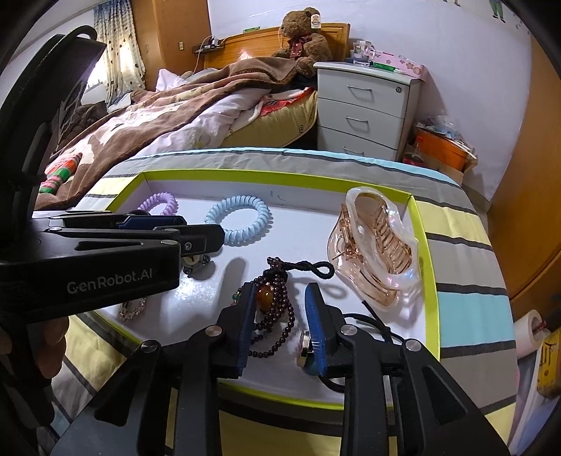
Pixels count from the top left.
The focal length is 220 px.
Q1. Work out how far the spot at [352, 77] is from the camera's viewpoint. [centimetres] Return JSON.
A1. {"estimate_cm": 63.8}

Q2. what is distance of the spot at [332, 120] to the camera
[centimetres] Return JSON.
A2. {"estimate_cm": 83.2}

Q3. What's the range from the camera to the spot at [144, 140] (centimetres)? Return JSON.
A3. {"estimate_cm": 50.8}

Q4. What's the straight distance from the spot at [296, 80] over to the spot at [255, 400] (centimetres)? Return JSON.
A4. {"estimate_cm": 112.3}

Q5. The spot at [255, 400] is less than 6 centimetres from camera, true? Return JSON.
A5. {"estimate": false}

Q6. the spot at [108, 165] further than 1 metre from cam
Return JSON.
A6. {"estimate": false}

